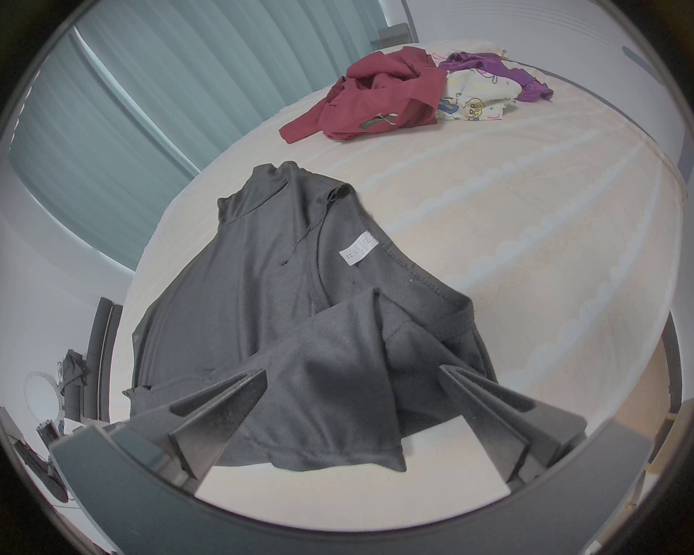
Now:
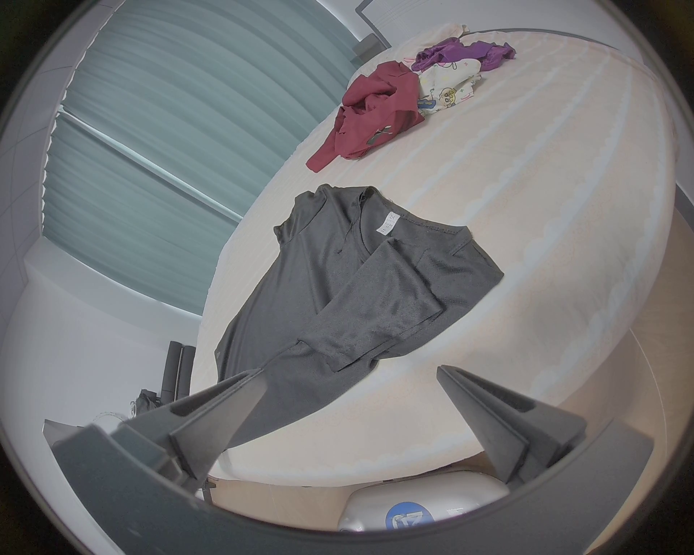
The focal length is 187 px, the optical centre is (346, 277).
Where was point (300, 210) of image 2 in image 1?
[254, 185]
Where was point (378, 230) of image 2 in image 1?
[343, 253]
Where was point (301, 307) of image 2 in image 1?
[223, 324]
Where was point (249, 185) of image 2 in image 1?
[217, 138]
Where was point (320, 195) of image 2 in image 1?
[282, 173]
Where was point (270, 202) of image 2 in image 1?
[230, 163]
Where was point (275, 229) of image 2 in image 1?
[220, 201]
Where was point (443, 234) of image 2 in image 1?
[433, 295]
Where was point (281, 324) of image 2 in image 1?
[198, 336]
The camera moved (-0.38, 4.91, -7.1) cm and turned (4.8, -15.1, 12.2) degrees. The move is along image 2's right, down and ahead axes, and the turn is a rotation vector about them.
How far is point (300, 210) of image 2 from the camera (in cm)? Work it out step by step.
Match in image 1: (254, 185)
Lens distortion: too large to triangulate
Depth ≈ 43.3 cm
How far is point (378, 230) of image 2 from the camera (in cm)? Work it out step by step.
Match in image 1: (343, 253)
Lens distortion: small
Without the rotation = (343, 253) rotated by (-4.8, 15.1, -12.2) degrees = (389, 264)
Shift in y = 264 − 230 = 34 px
Pixels from centre = 264 − 277 = -13 px
Depth = (focal length × move down − pixels from centre × move ahead) / shift = (187 × 4.91 − (-13) × (-7.1)) / 34 = (918.17 − 92.3) / 34 = 825.87 / 34 = 24.3 cm
